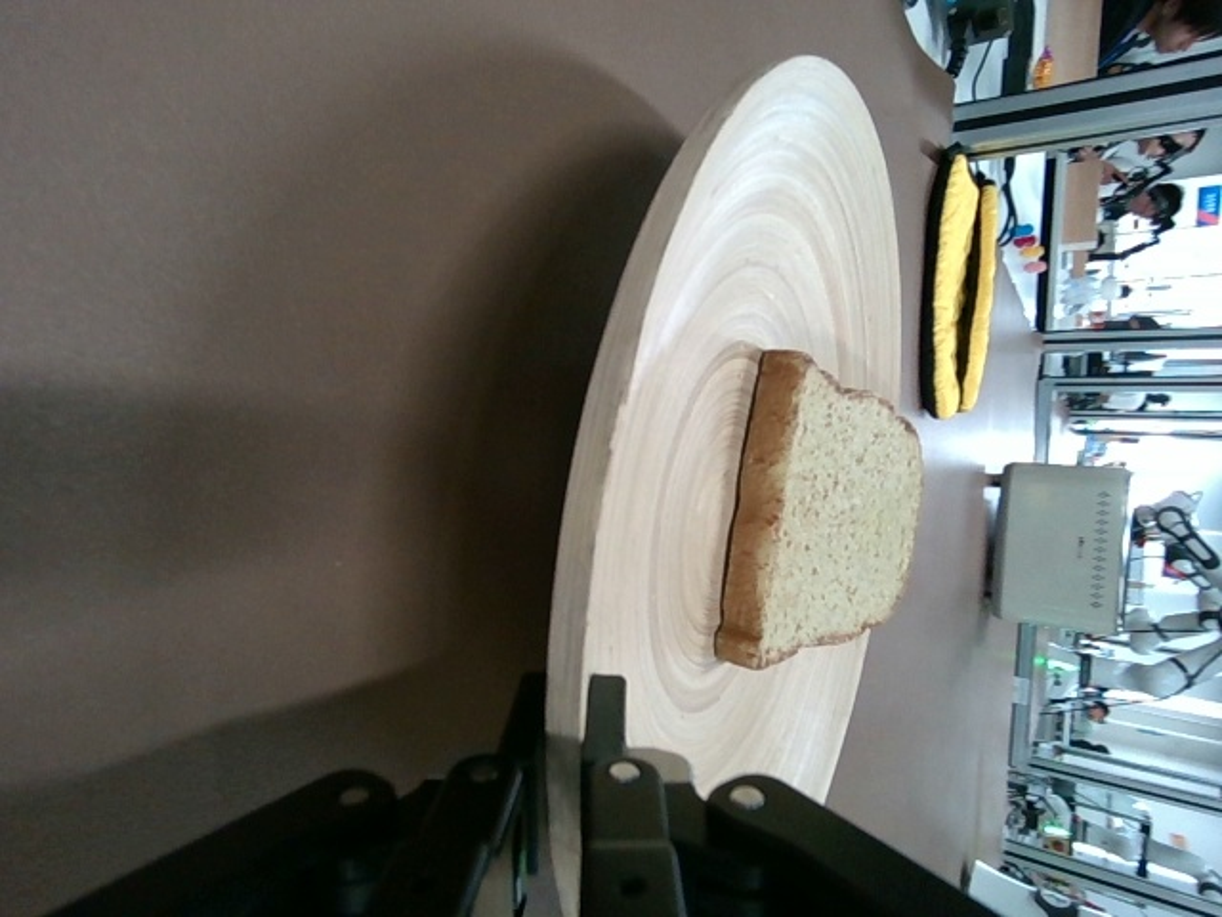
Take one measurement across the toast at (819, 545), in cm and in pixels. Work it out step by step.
True span ≈ 10.0 cm
Edges: (804, 646), (844, 388)
Span in the image = √((844 − 804)² + (646 − 388)²) = 261 px
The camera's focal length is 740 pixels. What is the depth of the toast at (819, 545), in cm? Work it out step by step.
Depth = focal length × true span / span in the image = 740 × 10.0 / 261 = 28.4 cm
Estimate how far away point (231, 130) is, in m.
0.13
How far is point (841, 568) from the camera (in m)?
0.30
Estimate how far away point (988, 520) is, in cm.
109.3
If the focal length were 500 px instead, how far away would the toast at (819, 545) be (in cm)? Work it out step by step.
Depth = focal length × true span / span in the image = 500 × 10.0 / 261 = 19.2 cm
